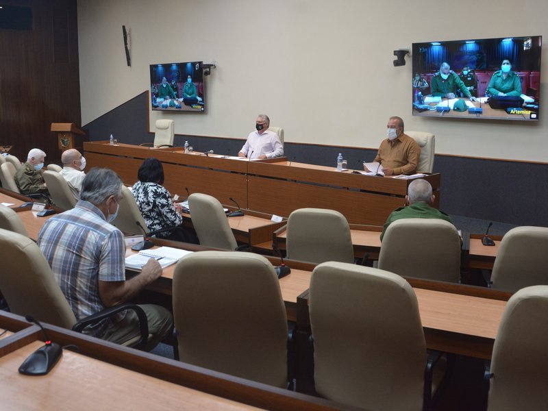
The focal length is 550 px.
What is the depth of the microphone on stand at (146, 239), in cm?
331.8
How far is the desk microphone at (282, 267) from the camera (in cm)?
281.1
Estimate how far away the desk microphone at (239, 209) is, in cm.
475.0
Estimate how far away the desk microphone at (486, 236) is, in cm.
383.0
